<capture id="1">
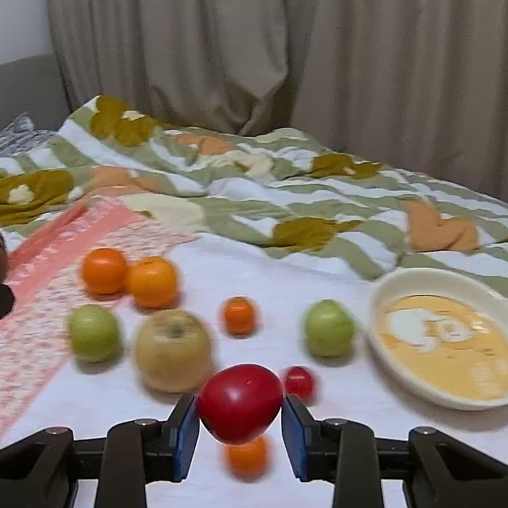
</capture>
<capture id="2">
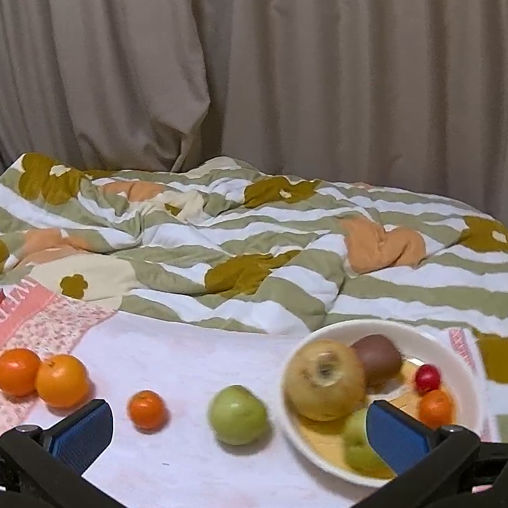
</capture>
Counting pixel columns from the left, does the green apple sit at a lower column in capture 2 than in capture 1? yes
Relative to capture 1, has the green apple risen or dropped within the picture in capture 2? dropped
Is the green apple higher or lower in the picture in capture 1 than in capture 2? higher
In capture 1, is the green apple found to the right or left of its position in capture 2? right
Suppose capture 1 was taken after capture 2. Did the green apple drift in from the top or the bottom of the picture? the bottom
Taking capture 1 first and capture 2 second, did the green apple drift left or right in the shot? left
